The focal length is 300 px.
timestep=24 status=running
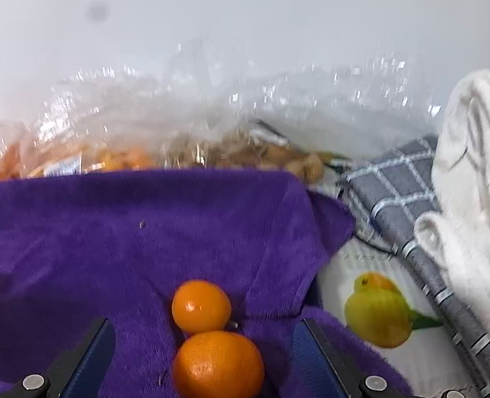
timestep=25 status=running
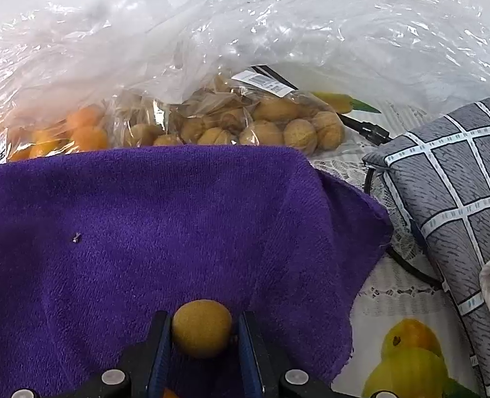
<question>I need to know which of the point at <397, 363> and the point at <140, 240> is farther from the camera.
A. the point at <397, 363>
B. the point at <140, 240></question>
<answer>B.</answer>
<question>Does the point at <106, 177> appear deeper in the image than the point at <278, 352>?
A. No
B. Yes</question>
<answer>B.</answer>
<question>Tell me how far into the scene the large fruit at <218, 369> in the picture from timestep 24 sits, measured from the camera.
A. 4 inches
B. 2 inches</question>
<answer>A.</answer>
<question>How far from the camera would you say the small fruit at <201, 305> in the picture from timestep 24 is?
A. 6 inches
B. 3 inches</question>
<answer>A.</answer>
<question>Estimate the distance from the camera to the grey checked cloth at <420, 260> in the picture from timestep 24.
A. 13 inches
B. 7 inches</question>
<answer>B.</answer>
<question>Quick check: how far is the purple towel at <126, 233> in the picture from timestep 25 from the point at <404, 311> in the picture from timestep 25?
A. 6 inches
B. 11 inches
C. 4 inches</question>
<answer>A.</answer>
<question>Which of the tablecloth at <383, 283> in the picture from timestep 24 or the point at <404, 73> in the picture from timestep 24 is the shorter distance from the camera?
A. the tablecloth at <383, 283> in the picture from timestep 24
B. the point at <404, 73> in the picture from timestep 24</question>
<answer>A.</answer>
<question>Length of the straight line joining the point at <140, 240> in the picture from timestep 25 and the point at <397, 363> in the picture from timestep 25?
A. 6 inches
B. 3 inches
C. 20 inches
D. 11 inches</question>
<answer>A.</answer>
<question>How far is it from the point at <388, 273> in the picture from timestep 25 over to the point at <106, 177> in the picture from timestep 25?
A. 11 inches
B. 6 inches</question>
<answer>B.</answer>
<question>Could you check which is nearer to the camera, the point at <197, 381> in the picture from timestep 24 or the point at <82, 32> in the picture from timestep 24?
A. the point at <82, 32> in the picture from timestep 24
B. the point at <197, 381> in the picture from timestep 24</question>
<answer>B.</answer>
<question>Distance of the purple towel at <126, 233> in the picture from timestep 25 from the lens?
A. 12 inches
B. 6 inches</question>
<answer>B.</answer>
